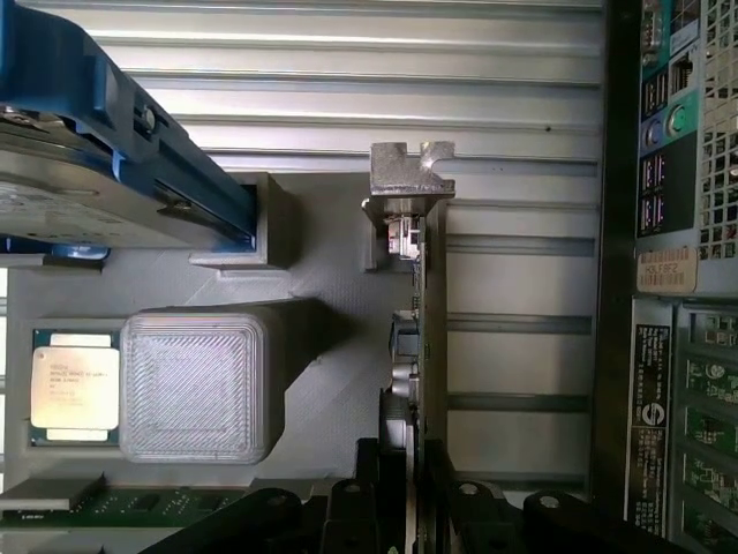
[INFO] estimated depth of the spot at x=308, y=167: 23.3 cm.
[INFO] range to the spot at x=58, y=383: 20.8 cm.
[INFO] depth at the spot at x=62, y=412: 20.7 cm.
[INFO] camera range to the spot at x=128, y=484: 22.1 cm.
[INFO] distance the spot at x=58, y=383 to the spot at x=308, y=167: 15.6 cm.
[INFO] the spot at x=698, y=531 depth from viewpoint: 19.4 cm.
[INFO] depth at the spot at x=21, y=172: 9.7 cm.
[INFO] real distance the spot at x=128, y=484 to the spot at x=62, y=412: 4.7 cm.
